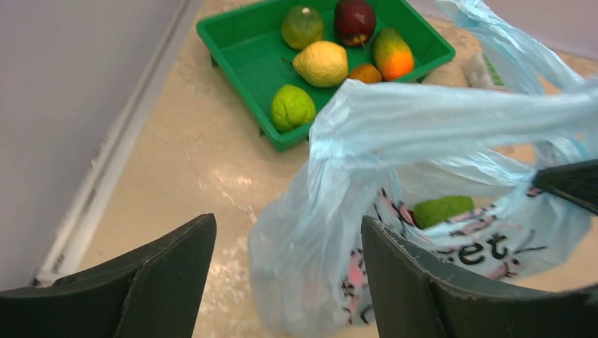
<question>How much is the width of the wrinkled light-green fruit, in inches? Answer in a sentence.</question>
<answer>A grasp on the wrinkled light-green fruit requires a jaw opening of about 2.4 inches.</answer>
<question>What's the camera depth reading for the green tray, in inches? Answer in a sentence.</question>
<answer>The camera is separated from the green tray by 20.4 inches.</answer>
<question>How far is it from the dark red apple located at (x=354, y=20) over to the yellow lemon located at (x=321, y=63), in inches? Answer in a sentence.</question>
<answer>A straight line from the dark red apple to the yellow lemon would be 5.0 inches long.</answer>
<question>Quick one: the wrinkled light-green fruit or the orange-and-green mango, which is farther out from the camera? Answer in a sentence.</question>
<answer>Comparing the orange-and-green mango with the wrinkled light-green fruit, the object at greater depth is the orange-and-green mango.</answer>
